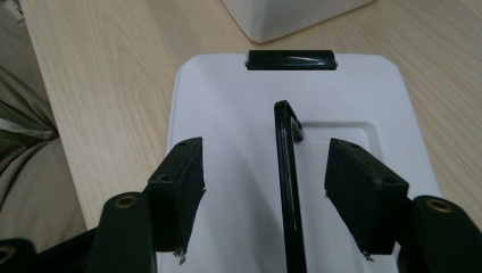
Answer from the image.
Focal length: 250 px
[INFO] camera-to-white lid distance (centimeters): 17.8
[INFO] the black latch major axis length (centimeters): 6.9
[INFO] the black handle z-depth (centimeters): 12.4
